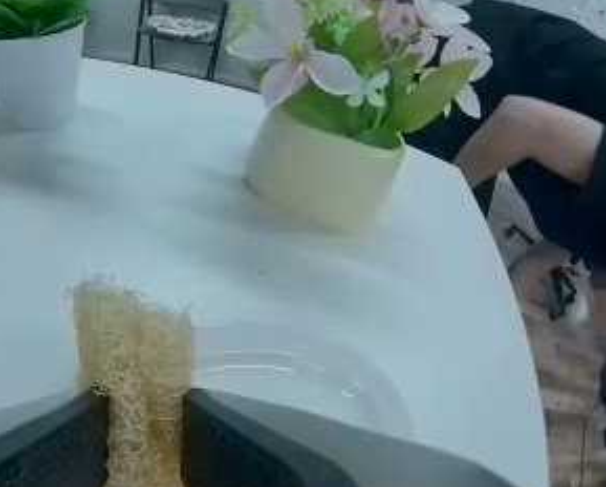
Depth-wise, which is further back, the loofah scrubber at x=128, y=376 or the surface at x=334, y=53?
the surface at x=334, y=53

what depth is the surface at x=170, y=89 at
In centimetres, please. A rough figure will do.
34 cm

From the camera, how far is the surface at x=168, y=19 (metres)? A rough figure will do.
1.46 m

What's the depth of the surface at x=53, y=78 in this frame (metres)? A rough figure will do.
0.19 m

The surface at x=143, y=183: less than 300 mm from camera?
yep

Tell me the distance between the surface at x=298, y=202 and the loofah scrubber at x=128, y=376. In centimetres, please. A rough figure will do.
20 cm

